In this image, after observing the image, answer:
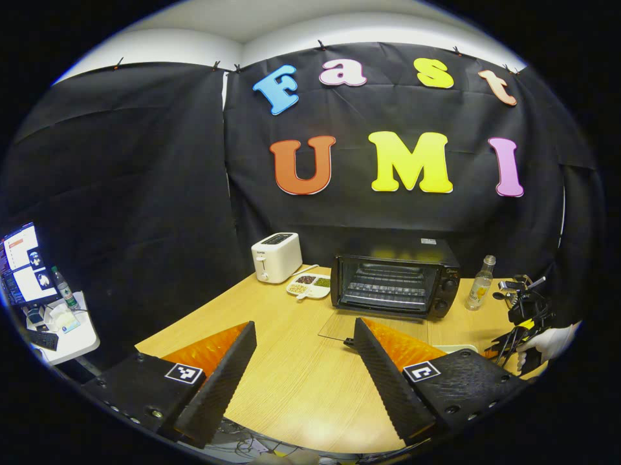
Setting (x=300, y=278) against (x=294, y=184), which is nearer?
(x=300, y=278)

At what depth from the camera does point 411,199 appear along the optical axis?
2.536 feet

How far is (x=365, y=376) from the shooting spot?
12.58 inches

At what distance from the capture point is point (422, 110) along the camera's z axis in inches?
25.83

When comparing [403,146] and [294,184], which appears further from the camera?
[294,184]

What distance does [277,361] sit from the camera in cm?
38.1

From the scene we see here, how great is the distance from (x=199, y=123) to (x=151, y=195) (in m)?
0.452

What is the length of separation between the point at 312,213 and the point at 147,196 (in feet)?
2.502

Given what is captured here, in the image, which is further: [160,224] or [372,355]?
[160,224]

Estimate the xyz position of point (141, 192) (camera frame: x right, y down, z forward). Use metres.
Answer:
(-0.718, -0.199, 0.647)

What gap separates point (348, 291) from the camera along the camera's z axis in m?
0.603

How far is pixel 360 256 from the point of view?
0.522 metres

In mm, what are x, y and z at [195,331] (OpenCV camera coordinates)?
(-337, 328, 469)

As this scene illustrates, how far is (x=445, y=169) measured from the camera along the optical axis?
694 millimetres

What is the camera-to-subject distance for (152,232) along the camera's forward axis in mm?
712

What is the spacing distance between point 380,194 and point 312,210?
0.315m

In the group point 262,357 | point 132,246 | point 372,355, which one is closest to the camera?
point 372,355

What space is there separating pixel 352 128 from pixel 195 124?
735 millimetres

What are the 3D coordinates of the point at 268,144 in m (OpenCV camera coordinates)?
(-0.204, -0.498, 0.925)

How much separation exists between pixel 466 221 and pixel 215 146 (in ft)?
3.965

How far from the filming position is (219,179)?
913mm

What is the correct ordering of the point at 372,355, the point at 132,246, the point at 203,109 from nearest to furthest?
the point at 372,355, the point at 132,246, the point at 203,109

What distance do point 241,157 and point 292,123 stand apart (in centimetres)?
31.6
